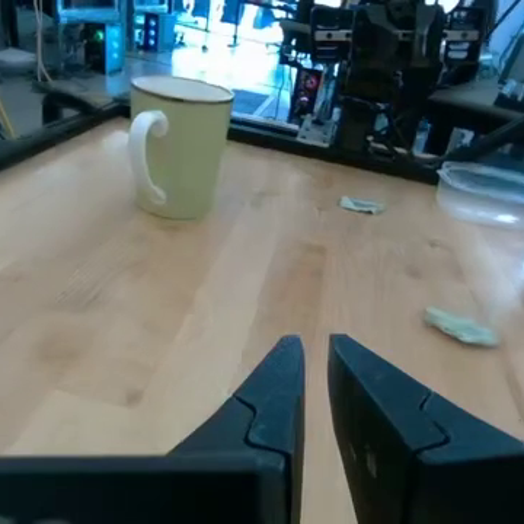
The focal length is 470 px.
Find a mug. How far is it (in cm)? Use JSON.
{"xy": [182, 106], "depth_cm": 40.1}
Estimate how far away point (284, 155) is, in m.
0.70
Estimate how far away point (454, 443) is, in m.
0.06
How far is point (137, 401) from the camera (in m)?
0.26
